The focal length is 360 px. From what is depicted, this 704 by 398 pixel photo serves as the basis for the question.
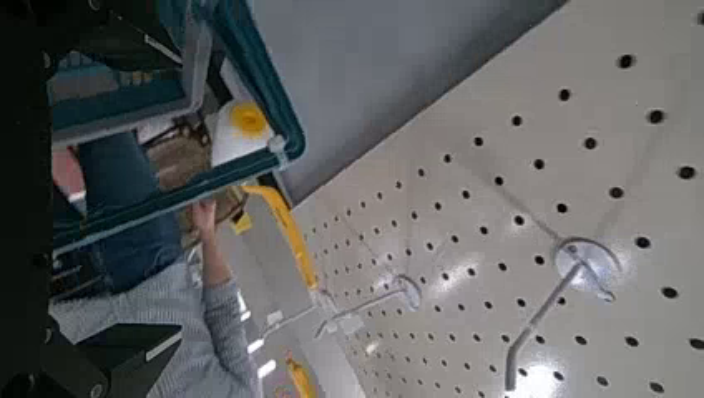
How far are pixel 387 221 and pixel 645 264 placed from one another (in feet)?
0.626

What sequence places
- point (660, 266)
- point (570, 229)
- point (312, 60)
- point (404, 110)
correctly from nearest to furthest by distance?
1. point (660, 266)
2. point (570, 229)
3. point (404, 110)
4. point (312, 60)

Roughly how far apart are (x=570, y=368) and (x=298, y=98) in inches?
14.45

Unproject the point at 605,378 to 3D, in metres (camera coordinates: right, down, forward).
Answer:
(0.159, 0.112, 0.227)

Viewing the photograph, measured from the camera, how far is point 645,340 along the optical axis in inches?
7.87

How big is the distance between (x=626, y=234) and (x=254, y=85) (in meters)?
0.209

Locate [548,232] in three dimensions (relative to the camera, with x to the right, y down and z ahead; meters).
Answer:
(0.119, 0.018, 0.220)

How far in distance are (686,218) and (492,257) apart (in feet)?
0.369

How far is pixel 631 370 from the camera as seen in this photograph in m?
0.211

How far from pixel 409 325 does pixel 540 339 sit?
0.461ft

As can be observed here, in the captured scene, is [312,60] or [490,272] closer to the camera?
[490,272]

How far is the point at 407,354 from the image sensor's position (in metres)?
0.388

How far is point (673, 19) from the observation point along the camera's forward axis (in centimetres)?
14.7

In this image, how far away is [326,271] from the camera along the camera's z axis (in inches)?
18.25

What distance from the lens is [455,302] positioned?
0.993ft

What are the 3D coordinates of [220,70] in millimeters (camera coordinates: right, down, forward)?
(-202, -201, 541)

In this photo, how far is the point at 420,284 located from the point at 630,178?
7.51 inches

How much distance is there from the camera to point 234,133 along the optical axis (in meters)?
0.264

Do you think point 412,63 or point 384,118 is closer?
point 412,63

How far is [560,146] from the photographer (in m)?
0.197

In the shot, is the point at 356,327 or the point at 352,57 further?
the point at 352,57

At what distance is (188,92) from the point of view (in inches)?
11.70

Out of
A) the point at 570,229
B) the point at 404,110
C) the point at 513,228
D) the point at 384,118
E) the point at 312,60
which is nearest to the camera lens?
the point at 570,229
